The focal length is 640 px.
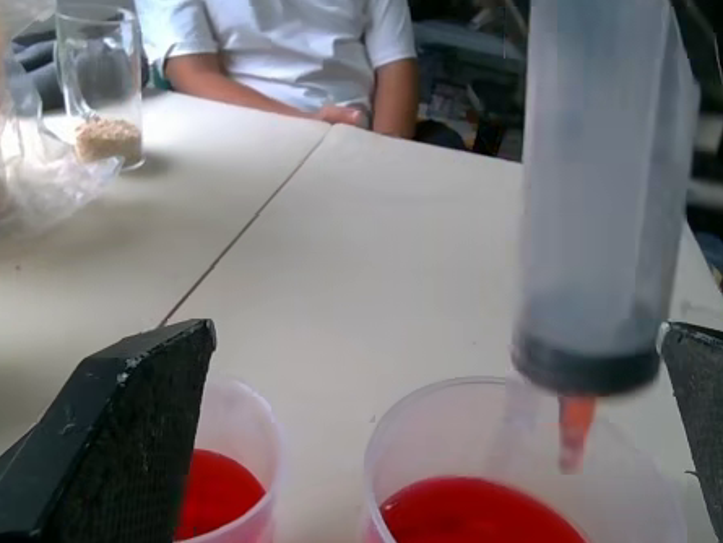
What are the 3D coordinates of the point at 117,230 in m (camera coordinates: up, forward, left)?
(0.030, 0.469, 0.176)

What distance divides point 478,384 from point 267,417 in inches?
2.83

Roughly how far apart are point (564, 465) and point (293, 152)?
489mm

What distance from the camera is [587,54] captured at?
0.132 m

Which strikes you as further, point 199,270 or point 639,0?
point 199,270

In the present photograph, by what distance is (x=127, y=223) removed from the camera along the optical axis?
0.479 meters

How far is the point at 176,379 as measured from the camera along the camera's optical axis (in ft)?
0.280

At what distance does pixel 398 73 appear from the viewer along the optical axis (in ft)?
3.231

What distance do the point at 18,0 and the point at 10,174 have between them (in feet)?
0.375

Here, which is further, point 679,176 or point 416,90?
point 416,90

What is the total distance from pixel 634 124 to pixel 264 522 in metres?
0.148

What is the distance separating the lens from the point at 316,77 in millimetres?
985

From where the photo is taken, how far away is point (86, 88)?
51.9 centimetres

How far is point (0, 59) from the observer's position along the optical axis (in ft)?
1.377

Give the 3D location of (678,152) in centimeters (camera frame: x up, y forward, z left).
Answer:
(2.5, 13.5, -6.7)

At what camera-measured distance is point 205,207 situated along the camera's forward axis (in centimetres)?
51.4

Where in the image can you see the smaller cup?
[225, 514]

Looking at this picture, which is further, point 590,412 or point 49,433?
point 590,412
